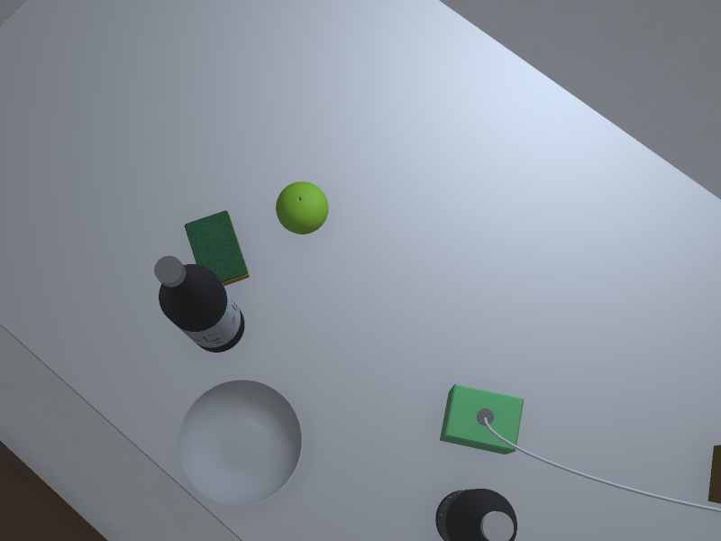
**If you measured from the camera, would the bottle at (476, 517) or the sponge at (217, 247) be closer? Answer in a sentence.**
Between the sponge at (217, 247) and the bottle at (476, 517), the nearer to the camera turns out to be the bottle.

**Say the depth of the spot at pixel (233, 429). Round it. Answer in a sentence.**
In this image, the depth of the spot at pixel (233, 429) is roughly 45 inches.

**Tell me if the spot at pixel (236, 458) is nearer to the camera than 90 inches.**
Yes.

